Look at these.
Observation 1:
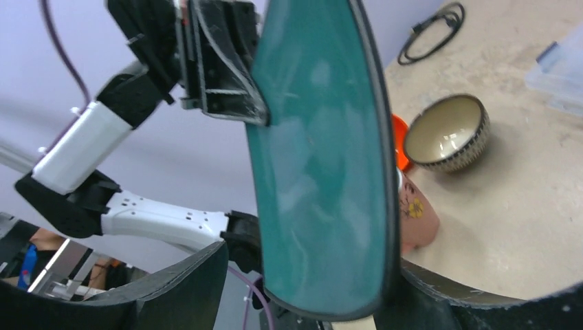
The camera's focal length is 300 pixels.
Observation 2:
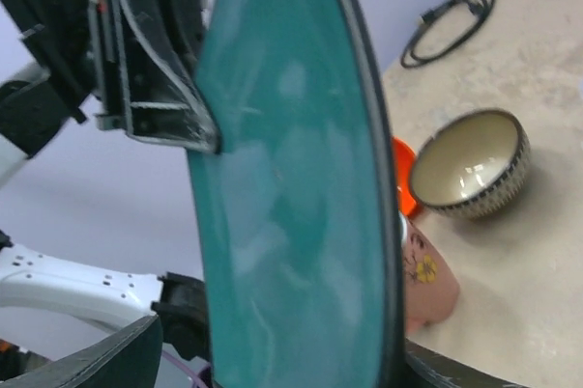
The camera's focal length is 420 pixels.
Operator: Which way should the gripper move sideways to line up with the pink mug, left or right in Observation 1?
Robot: Right.
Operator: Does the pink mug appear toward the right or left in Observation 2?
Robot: Right.
